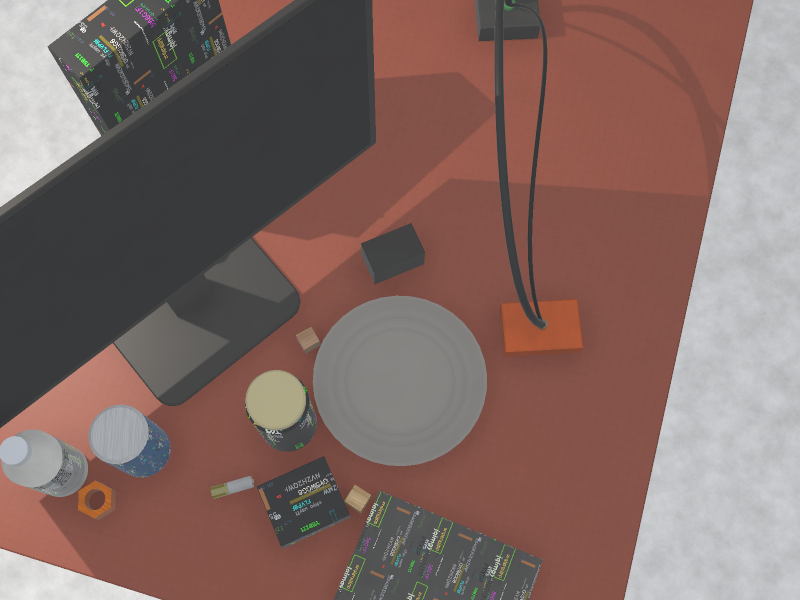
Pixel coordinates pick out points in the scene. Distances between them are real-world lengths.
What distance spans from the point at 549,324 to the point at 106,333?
1.739 ft

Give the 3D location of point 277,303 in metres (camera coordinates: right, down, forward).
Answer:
(-0.156, 0.004, 1.230)

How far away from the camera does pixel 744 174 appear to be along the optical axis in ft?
7.40

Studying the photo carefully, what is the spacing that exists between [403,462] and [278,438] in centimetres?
16.4

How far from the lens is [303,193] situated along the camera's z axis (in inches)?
45.87

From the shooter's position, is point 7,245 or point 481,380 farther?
point 481,380

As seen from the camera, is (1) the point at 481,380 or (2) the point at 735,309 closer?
(1) the point at 481,380

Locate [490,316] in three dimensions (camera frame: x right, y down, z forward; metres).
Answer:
(0.116, 0.021, 1.239)

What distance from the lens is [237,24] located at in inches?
53.76

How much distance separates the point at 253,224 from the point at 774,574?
1421mm

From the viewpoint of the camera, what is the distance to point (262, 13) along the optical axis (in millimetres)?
1372

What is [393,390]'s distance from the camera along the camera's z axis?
3.950 ft

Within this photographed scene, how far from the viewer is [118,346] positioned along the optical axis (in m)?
1.21

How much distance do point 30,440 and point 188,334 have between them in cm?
24.2

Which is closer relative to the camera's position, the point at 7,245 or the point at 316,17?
the point at 7,245

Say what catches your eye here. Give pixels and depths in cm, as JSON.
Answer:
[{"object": "plate", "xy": [399, 380], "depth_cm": 120.8}, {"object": "block", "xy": [357, 499], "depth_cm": 114.4}]

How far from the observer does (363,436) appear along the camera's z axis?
3.864ft

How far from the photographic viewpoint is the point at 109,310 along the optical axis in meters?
1.05
